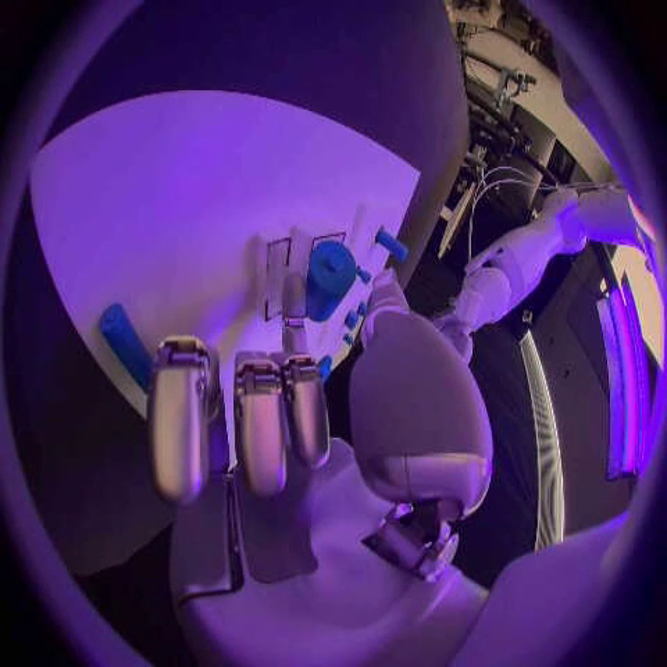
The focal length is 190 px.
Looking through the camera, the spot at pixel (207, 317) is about 0.109 m away.
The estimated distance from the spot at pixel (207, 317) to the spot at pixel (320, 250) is 0.088 m.
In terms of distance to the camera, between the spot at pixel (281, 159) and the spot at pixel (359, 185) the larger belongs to the spot at pixel (359, 185).
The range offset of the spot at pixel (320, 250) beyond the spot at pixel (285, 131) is 0.051 m.
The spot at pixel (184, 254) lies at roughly 0.078 m from the camera.
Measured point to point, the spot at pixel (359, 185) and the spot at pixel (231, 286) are 0.135 m apart.
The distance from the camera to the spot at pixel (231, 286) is 0.114 m.
